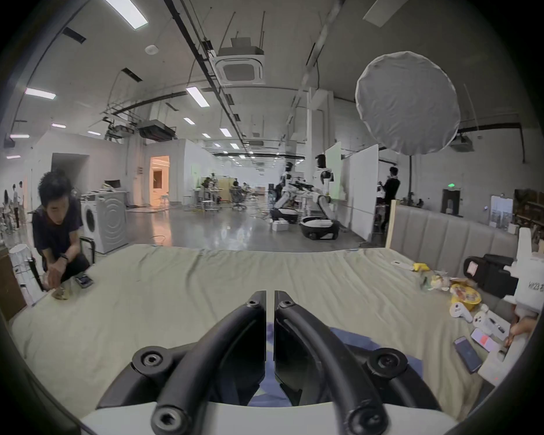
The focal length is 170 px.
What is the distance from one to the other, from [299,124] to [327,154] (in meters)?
3.108

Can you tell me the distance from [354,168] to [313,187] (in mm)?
1386

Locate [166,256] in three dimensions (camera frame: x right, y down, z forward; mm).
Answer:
(-619, 226, 826)

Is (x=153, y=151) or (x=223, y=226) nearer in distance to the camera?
(x=223, y=226)

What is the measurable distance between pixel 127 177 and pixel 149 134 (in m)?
2.044

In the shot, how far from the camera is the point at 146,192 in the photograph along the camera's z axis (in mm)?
5850

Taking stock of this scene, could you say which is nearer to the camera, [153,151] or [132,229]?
[132,229]

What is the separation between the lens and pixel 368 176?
268.2 centimetres

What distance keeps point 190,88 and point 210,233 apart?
142.24 inches

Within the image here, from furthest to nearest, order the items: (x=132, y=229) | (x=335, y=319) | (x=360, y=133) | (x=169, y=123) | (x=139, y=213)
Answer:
(x=360, y=133), (x=169, y=123), (x=139, y=213), (x=132, y=229), (x=335, y=319)

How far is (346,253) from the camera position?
3.357ft

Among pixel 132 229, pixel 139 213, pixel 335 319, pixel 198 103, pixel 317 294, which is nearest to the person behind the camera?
pixel 335 319

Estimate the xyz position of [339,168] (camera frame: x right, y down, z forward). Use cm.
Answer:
(164.2, -118.1, 370.5)

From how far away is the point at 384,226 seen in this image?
12.299 feet

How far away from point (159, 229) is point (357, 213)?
433.4 cm

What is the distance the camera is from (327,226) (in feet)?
9.283

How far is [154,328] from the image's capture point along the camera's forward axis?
0.333 metres

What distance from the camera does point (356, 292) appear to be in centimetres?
58.9

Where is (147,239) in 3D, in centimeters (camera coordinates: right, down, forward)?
(-226.6, 39.3, 244.4)

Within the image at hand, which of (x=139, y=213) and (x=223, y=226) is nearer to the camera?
(x=223, y=226)

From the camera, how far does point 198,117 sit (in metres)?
6.054

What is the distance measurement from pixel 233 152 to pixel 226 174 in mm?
1151

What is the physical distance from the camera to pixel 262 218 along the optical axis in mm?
4773
